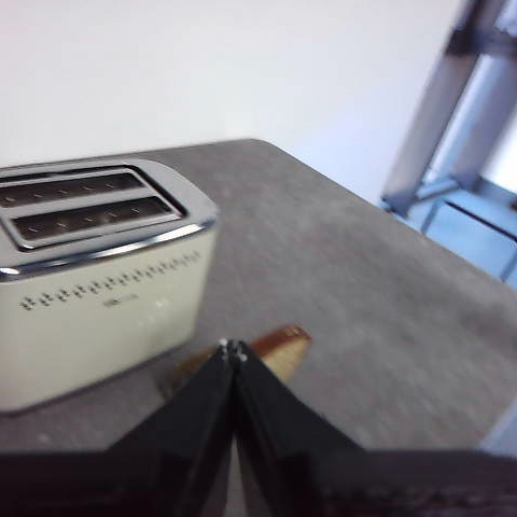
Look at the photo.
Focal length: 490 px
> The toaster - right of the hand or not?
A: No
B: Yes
A
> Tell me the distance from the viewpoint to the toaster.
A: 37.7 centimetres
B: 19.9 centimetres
A
